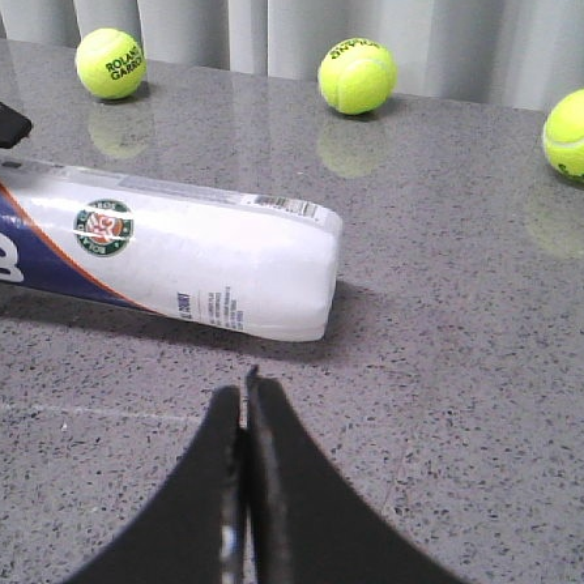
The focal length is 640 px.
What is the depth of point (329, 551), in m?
0.065
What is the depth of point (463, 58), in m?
0.624
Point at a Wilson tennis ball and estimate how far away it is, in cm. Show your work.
Location: (358, 71)
Endpoints: (324, 56), (389, 96)
Size in pixels = √((389 − 324)² + (96 − 56)²) = 76 px
Actual size ≈ 6.9 cm
Distance = focal length × actual size / size in pixels = 640 × 6.9 / 76 = 58.1 cm
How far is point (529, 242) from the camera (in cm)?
41.9
